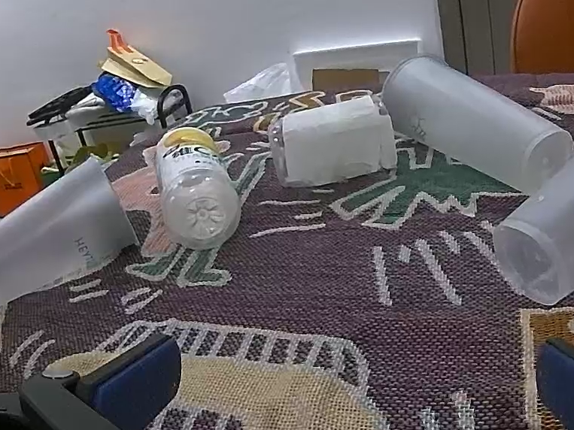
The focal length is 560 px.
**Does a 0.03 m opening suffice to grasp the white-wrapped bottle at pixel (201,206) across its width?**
no

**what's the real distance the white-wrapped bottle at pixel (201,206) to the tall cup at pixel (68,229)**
0.109 m

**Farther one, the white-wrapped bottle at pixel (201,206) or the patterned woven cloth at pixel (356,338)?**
the white-wrapped bottle

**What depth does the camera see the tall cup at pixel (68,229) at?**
0.391 m

